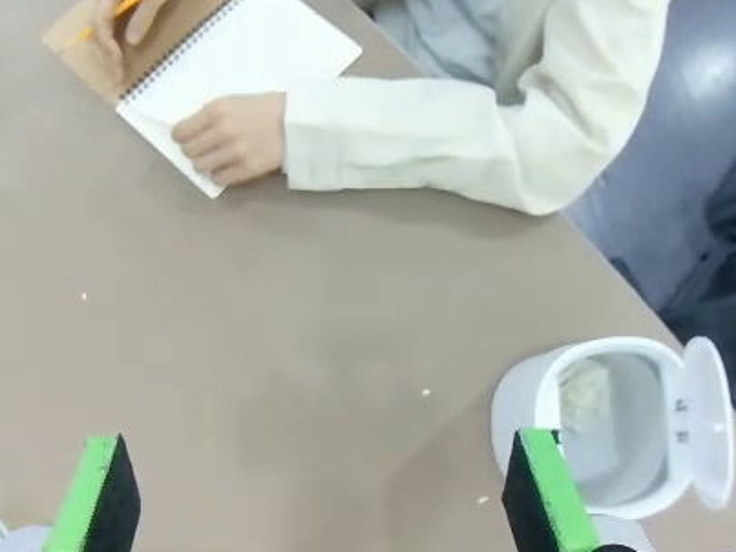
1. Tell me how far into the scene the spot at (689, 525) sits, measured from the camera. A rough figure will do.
57 cm
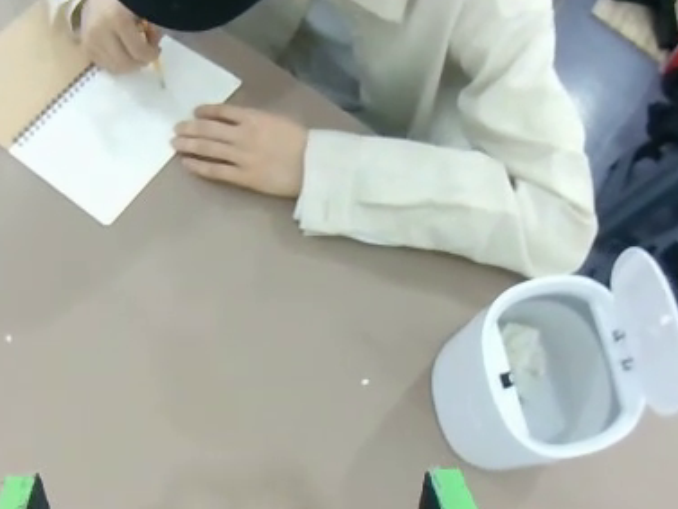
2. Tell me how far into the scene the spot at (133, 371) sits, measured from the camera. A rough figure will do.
54 cm
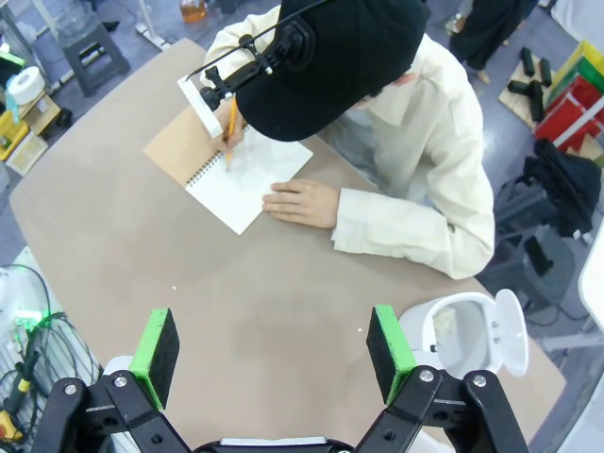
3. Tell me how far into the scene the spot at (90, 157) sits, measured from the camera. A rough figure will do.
63 cm
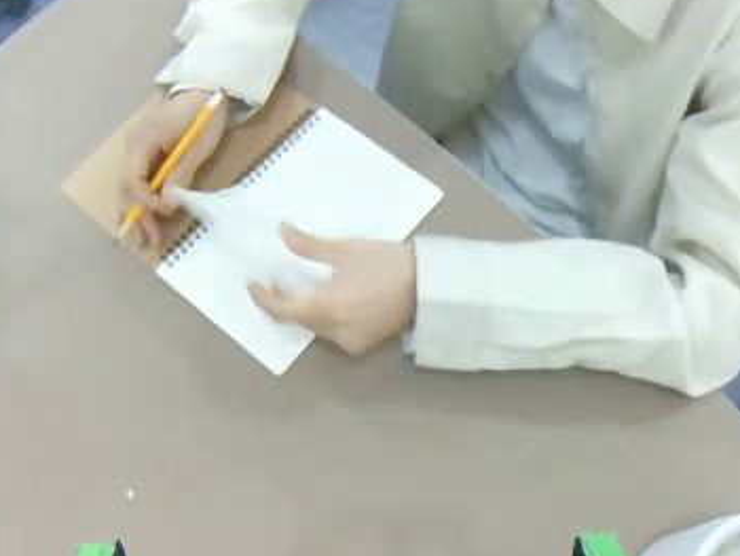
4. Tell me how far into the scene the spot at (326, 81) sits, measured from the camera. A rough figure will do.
70 cm
